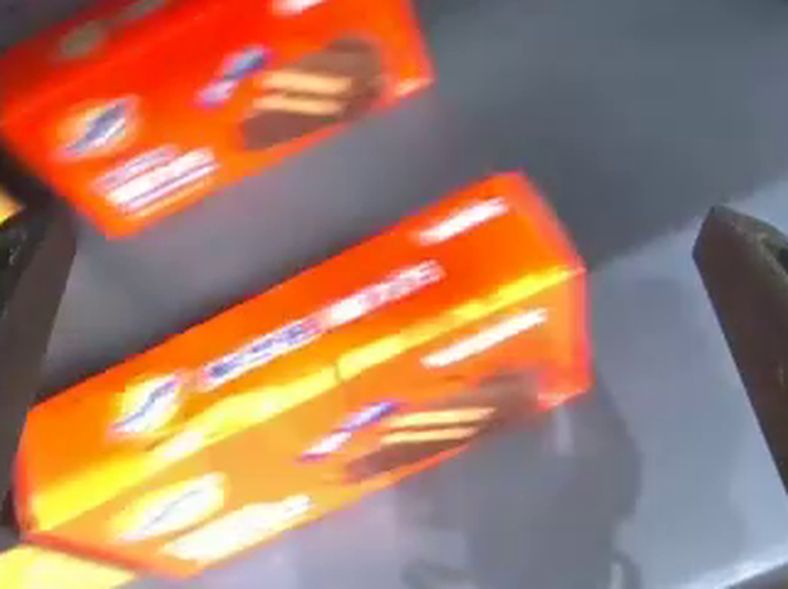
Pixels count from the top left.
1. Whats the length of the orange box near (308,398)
17.8 centimetres
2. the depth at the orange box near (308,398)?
23.3 centimetres
